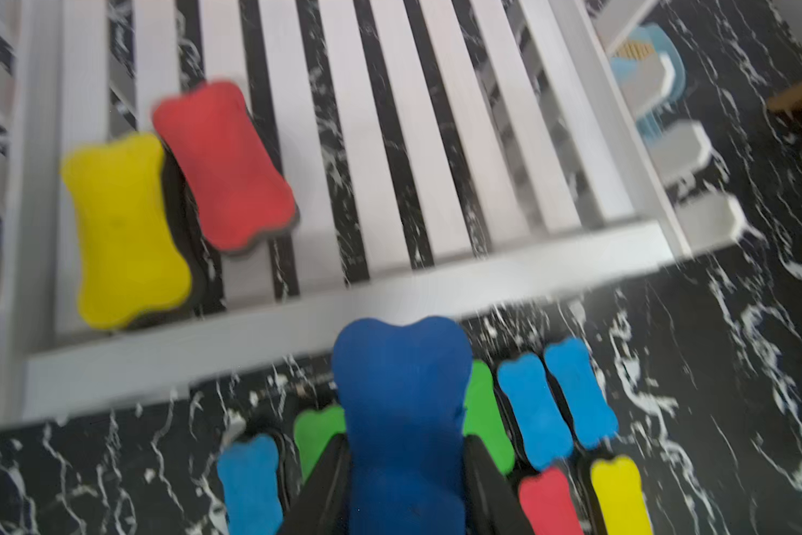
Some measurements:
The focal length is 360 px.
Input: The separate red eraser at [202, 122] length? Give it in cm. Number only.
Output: 6.9
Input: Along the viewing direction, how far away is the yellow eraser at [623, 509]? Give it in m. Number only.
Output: 0.256
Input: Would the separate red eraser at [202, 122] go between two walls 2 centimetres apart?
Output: No.
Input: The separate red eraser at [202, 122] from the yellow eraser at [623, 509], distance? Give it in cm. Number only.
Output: 34.2
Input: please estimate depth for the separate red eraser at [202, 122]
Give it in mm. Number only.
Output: 149
